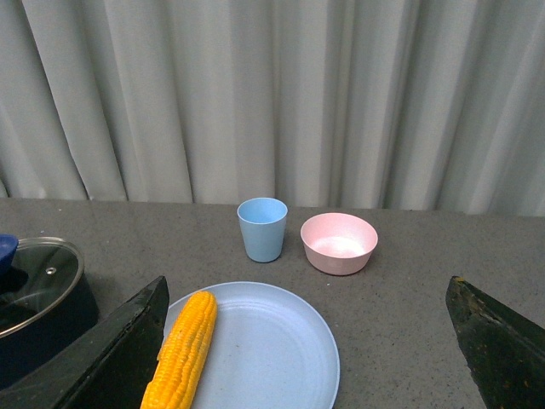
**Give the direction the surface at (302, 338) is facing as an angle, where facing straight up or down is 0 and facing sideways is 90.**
23°

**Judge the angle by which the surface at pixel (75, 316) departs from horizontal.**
86°

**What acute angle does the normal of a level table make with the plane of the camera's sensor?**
30°

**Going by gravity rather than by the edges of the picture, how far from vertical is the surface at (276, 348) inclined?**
88°

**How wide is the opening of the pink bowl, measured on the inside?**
0.109 m

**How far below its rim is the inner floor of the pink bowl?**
0.042 m

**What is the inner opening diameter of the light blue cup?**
0.073 m

